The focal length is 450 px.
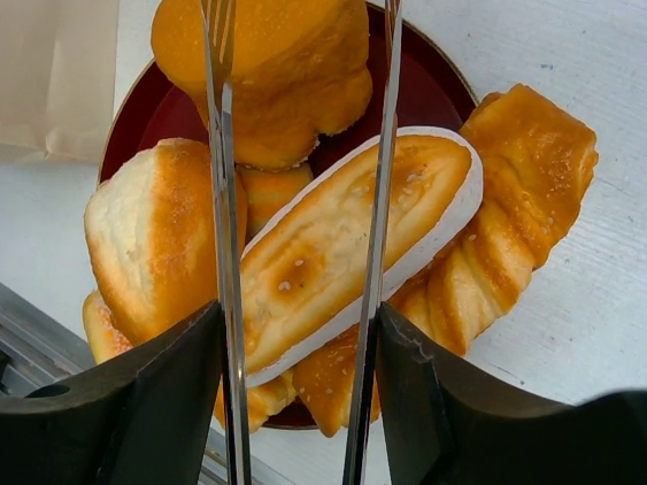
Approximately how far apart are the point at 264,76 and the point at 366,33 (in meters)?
0.07

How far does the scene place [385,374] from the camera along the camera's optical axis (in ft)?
0.40

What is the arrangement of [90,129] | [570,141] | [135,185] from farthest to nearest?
[90,129] > [135,185] > [570,141]

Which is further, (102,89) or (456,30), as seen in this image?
(102,89)

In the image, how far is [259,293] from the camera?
24.4 cm

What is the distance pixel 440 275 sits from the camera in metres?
0.25

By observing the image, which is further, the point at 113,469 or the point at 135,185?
the point at 135,185

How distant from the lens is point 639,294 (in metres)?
0.27

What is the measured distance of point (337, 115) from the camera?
0.27 meters

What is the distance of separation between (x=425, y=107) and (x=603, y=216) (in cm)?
13.0

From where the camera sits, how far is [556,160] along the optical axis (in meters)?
0.21

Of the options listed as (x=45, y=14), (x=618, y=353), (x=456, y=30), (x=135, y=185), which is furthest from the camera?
(x=45, y=14)

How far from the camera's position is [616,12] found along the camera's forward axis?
273mm

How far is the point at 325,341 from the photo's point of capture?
0.25 meters

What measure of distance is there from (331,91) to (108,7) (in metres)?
0.25

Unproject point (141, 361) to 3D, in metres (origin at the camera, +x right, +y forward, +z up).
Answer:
(-0.037, 0.091, -0.025)

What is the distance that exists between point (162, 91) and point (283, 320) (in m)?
0.22

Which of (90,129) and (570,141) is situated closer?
(570,141)

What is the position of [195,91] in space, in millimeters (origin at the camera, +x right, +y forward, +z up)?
(-65, 232, 77)

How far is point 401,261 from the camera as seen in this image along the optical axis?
0.714 feet

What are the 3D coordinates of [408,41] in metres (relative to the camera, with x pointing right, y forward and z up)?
(0.055, 0.295, 0.129)

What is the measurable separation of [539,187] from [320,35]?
0.422 ft

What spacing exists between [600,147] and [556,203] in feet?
0.30
